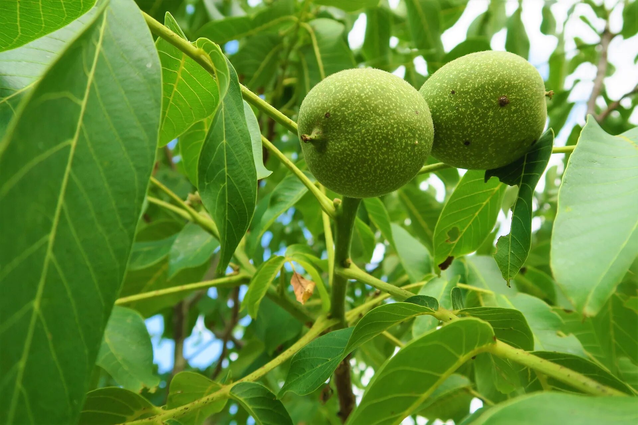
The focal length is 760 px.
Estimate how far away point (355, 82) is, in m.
0.251
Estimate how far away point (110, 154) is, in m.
0.197
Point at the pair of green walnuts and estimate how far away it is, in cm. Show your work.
Position in the image: (420, 124)
Endpoints: (302, 144), (543, 99)
Apparent size = √((543 - 302)² + (144 - 99)²) = 245 px
True size ≈ 8.2 cm
Depth = focal length × true size / apparent size = 760 × 8.2 / 245 = 25.4 cm
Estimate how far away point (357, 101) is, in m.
0.246
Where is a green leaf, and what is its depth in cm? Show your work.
Position in the image: (228, 172)
Endpoints: (222, 271), (230, 65)
Apparent size = √((230 - 222)² + (271 - 65)²) = 206 px
True size ≈ 6.3 cm
Depth = focal length × true size / apparent size = 760 × 6.3 / 206 = 23.2 cm
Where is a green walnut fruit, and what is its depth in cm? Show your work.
Position in the image: (364, 132)
Endpoints: (298, 122), (432, 140)
Apparent size = √((432 - 298)² + (140 - 122)²) = 135 px
True size ≈ 4.4 cm
Depth = focal length × true size / apparent size = 760 × 4.4 / 135 = 24.8 cm
